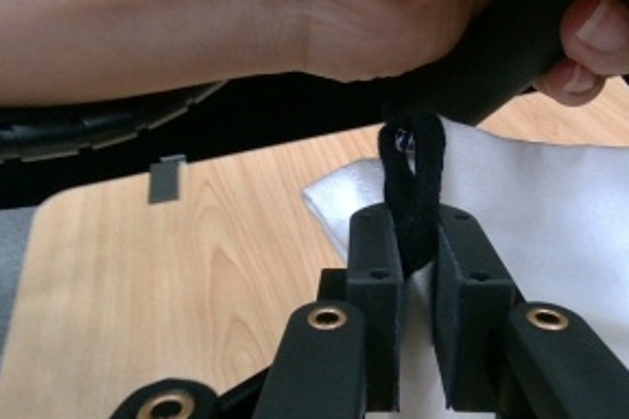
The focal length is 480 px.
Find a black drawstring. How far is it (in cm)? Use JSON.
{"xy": [405, 184], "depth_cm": 12.5}
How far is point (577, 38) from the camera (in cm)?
8.6
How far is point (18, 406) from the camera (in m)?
0.239
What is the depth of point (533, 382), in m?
0.075
